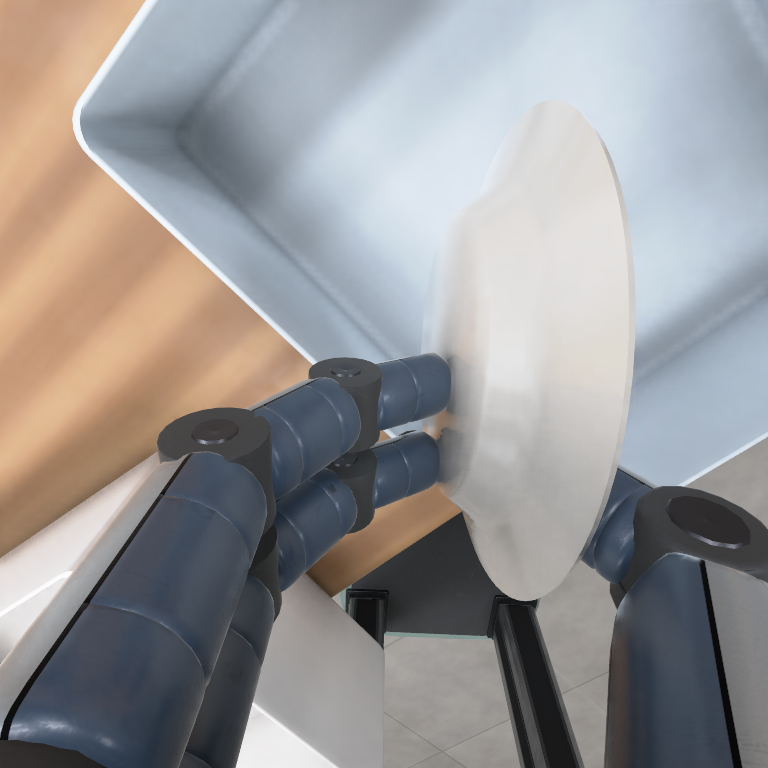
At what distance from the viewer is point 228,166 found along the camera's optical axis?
24.4 cm

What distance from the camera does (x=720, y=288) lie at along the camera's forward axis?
26.8 centimetres

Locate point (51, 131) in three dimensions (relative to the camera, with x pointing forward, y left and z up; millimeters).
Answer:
(241, 169, 129)

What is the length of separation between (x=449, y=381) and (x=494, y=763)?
2363 millimetres

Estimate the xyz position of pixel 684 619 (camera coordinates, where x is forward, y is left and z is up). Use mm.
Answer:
(61, -38, -30)

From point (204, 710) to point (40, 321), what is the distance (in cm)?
30.1

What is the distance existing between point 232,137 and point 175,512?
9.21 inches

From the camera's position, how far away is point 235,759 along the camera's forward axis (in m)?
0.063

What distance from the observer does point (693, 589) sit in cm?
6.4

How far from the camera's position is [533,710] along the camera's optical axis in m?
0.890

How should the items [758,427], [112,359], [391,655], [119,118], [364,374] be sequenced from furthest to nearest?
1. [391,655]
2. [112,359]
3. [758,427]
4. [119,118]
5. [364,374]

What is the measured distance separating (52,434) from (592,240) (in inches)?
14.13

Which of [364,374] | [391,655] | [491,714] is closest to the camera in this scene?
[364,374]

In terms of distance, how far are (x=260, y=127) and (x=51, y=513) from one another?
1.019 ft

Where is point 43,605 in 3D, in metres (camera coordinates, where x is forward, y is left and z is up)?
(0.387, 0.278, -0.181)

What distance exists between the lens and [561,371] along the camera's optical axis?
0.262 feet

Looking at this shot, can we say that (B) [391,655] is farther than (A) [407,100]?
Yes

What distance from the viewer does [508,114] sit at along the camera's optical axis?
0.233 meters

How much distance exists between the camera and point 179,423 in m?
0.079

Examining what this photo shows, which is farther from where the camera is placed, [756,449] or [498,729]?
[498,729]

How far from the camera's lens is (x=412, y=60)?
0.224 metres

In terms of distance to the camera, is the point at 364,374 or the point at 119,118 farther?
the point at 119,118

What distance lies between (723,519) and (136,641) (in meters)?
0.085
